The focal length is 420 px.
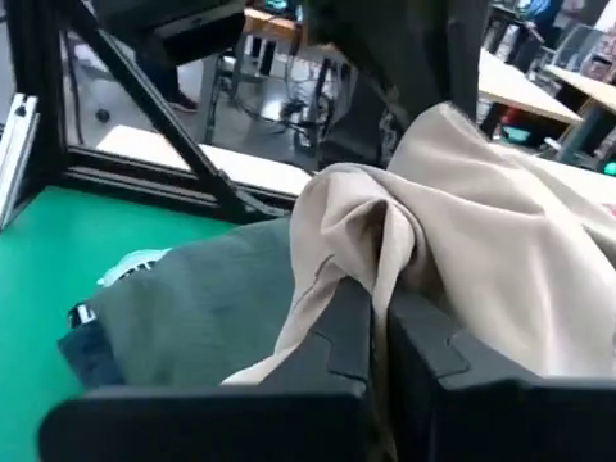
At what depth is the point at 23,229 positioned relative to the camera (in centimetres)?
44.2

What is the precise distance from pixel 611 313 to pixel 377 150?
372 millimetres

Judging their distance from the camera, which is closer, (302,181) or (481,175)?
(481,175)

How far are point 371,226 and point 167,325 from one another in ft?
0.618

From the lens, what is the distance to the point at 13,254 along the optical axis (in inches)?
16.22

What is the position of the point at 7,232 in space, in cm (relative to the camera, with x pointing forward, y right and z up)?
(43.2, -30.4, -0.2)

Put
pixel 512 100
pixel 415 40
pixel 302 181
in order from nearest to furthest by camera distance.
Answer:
pixel 415 40, pixel 302 181, pixel 512 100

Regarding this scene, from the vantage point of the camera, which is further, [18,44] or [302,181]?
[302,181]

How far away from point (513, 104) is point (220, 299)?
1.588m

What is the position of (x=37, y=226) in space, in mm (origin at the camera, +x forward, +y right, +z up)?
(450, -285, 5)

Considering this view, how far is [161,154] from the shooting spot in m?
0.624

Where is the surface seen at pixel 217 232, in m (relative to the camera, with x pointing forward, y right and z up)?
(0.519, -0.111, -0.002)

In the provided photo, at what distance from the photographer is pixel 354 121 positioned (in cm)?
45.0

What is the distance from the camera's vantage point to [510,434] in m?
0.038

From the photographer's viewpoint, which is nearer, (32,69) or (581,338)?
(581,338)

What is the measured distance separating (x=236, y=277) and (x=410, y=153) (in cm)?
18.6

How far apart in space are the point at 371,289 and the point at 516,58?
9.994ft

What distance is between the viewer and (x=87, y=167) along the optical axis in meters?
0.540

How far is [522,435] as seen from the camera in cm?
3.6

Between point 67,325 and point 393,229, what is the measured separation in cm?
35.9

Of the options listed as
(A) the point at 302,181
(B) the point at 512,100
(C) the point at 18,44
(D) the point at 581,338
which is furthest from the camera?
(B) the point at 512,100

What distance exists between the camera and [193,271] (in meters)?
0.288

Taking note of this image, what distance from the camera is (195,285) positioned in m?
0.279
